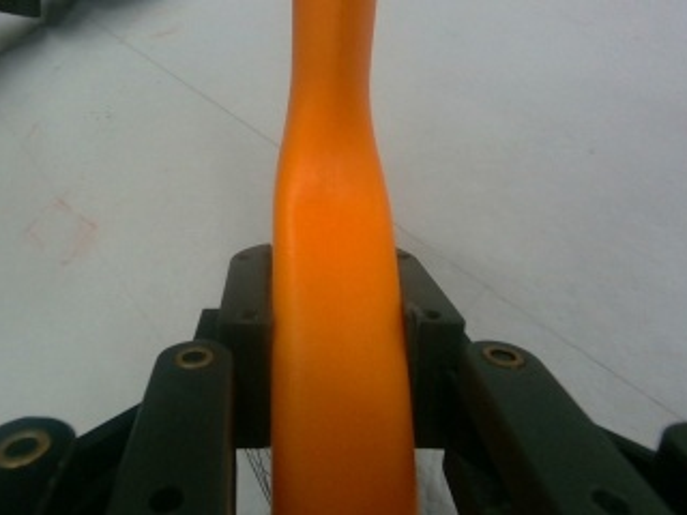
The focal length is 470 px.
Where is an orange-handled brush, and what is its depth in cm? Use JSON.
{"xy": [340, 322], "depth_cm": 8.0}
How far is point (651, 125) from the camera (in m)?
0.16
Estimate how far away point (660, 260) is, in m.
0.14
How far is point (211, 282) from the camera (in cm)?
18.8
